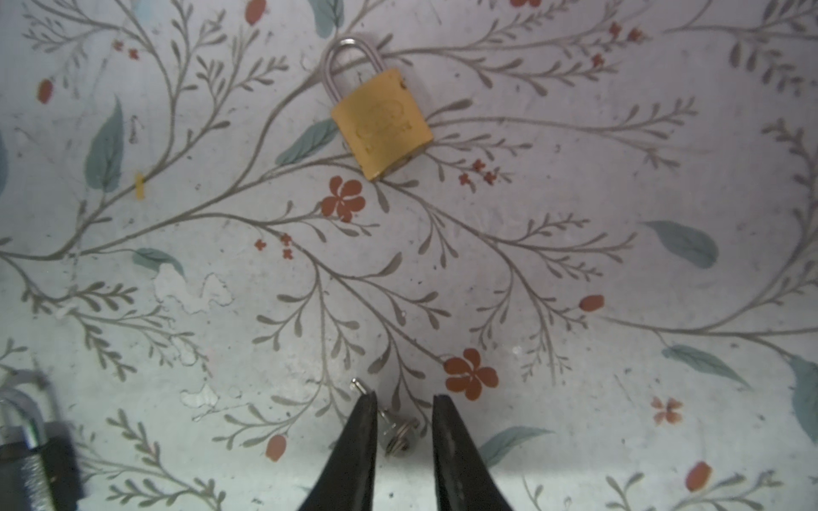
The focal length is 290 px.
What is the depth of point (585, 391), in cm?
10.1
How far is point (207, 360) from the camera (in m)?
0.11
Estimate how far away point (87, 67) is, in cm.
10.2
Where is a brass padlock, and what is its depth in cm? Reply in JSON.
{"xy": [379, 119], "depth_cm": 8.7}
